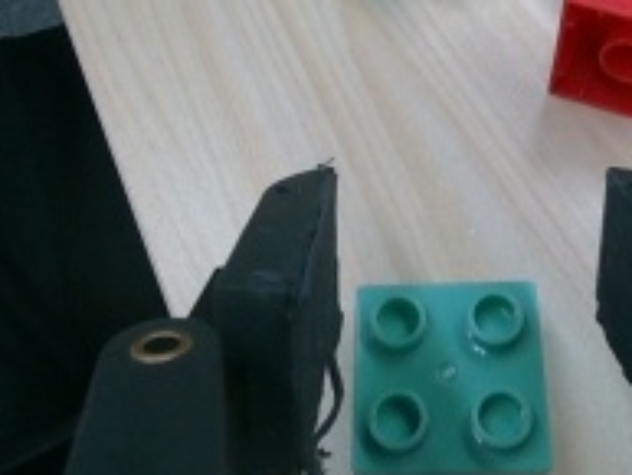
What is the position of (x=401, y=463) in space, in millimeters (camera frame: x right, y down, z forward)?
(14, 35, 114)

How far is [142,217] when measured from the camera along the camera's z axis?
16.3cm

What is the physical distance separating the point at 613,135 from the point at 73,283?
17.9 cm

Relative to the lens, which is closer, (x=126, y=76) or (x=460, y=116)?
(x=460, y=116)

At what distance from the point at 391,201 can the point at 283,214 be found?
0.228ft

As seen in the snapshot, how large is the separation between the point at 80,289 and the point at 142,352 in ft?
0.613

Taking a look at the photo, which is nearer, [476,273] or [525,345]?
[525,345]

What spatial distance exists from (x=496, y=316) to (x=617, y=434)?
3.3 cm

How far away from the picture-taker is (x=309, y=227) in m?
0.084

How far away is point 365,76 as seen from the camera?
16.9 centimetres

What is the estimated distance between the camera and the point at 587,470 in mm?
125

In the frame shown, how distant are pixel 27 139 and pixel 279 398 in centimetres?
22.9

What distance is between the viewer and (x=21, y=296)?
9.72 inches

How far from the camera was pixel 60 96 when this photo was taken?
0.283 meters

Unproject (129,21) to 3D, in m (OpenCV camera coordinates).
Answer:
(-0.048, -0.057, 0.190)

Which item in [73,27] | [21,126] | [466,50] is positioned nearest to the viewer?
[466,50]

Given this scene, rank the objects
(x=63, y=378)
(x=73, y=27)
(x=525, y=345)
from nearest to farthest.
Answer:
(x=525, y=345)
(x=73, y=27)
(x=63, y=378)

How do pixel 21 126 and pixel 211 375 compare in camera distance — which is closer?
pixel 211 375

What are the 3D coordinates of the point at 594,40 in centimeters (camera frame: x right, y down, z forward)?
(5.8, -4.1, 14.0)

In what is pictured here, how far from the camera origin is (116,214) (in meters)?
0.259

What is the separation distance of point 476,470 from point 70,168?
0.201 metres

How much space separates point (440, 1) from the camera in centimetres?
17.5

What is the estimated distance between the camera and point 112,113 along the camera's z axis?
0.178m
